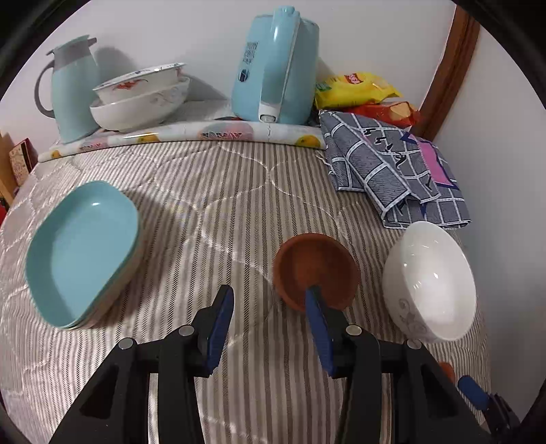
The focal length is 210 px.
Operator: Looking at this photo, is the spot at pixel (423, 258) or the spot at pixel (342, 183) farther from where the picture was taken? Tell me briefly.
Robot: The spot at pixel (342, 183).
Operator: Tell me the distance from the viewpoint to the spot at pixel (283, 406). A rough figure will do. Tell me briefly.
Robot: 12 cm, roughly.
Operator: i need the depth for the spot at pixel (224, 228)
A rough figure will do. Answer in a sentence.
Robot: It's about 21 cm away.
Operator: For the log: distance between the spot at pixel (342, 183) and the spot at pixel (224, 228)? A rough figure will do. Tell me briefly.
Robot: Best guess: 16 cm.
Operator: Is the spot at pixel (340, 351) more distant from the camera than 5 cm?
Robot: Yes
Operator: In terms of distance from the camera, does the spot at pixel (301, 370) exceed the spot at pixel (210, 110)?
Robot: No
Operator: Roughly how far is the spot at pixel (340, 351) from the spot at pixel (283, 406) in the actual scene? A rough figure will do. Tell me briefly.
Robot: About 11 cm apart.
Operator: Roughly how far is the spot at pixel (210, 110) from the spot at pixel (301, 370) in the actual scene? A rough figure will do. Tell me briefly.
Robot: 44 cm or so.
